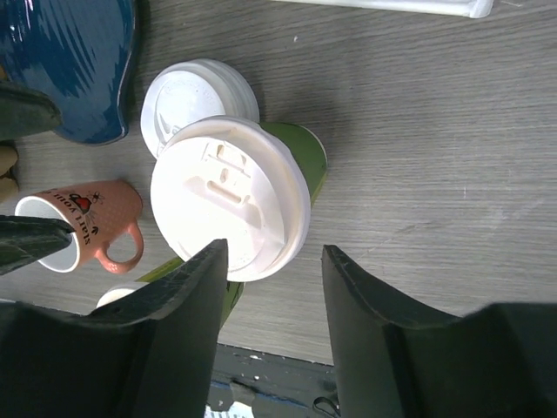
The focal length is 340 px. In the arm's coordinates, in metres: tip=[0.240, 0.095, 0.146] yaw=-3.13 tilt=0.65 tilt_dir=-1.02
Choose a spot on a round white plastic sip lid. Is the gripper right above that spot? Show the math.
Round white plastic sip lid: at (231, 183)
Where the gripper would land: (285, 237)
Error right in the picture: about -0.028 m
Error up in the picture: about 0.024 m
Picture right, in the arm's axes = (cos(yaw), sin(yaw)) = (cos(-3.13), sin(-3.13)) = (-1.000, -0.012)
Picture up, in the arm's axes = (-sin(yaw), cos(yaw)) = (0.012, -1.000)
Move = error right * picture right + error up * picture up = -0.028 * (-1.000, -0.012) + 0.024 * (0.012, -1.000) = (0.028, -0.024) m
Target = tip + move = (0.240, 0.095) + (0.028, -0.024) = (0.268, 0.071) m
Distance to move = sqrt(0.028^2 + (-0.024)^2) = 0.037 m
Lined up (within 0.02 m)? 0.037 >= 0.02, so no
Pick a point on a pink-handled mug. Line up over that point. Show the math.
Pink-handled mug: at (101, 209)
Where the gripper would land: (285, 237)
Error right in the picture: about -0.191 m
Error up in the picture: about -0.030 m (measured in the arm's xy plane; from this camera angle, the point appears above the landing spot)
Picture right, in the arm's axes = (cos(yaw), sin(yaw)) = (cos(-3.13), sin(-3.13)) = (-1.000, -0.012)
Picture up, in the arm's axes = (-sin(yaw), cos(yaw)) = (0.012, -1.000)
Move = error right * picture right + error up * picture up = -0.191 * (-1.000, -0.012) + (-0.030) * (0.012, -1.000) = (0.191, 0.032) m
Target = tip + move = (0.240, 0.095) + (0.191, 0.032) = (0.431, 0.127) m
Distance to move = sqrt(0.191^2 + 0.032^2) = 0.194 m
Already lined up (within 0.02 m)? 0.194 >= 0.02, so no
